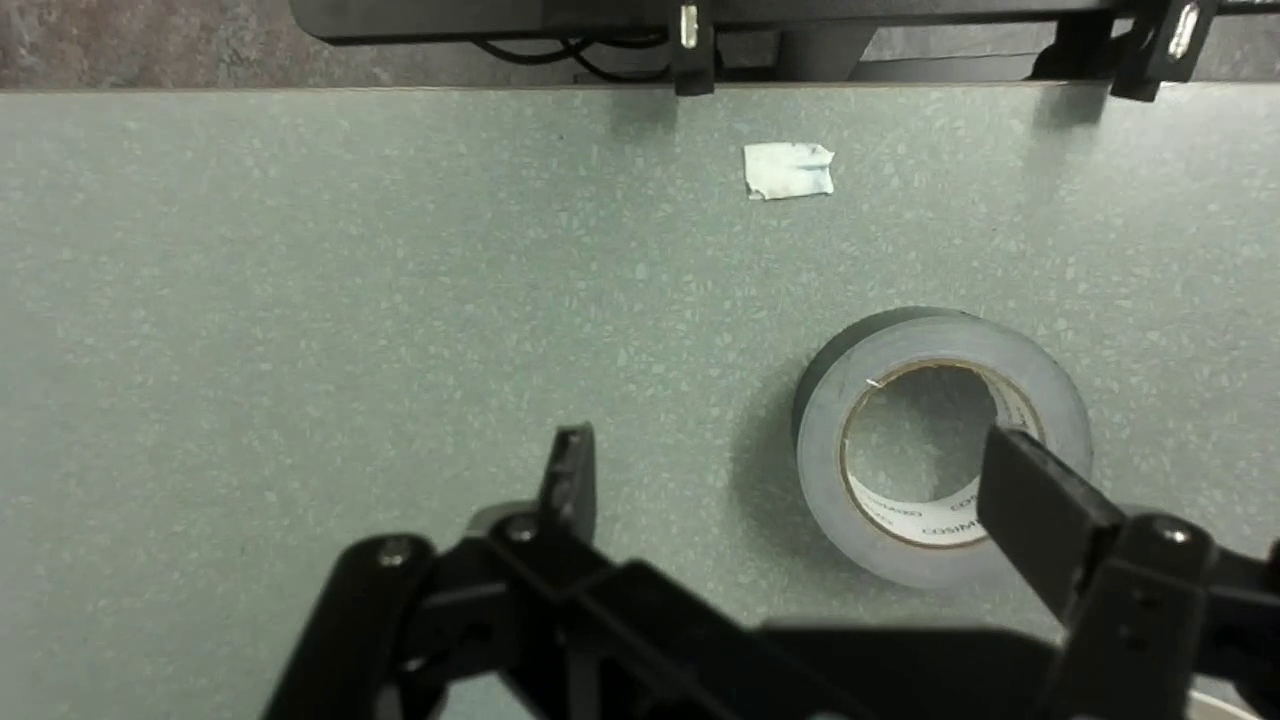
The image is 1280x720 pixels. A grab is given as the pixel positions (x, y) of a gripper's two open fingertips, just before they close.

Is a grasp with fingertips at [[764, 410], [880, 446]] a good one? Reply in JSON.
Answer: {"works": true}

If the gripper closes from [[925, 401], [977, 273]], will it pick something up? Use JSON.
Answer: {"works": true}

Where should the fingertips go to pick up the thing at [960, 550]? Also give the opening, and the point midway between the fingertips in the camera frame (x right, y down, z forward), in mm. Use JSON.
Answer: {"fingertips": [[797, 521], [874, 466]], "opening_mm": 45, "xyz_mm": [91, 62, 349]}

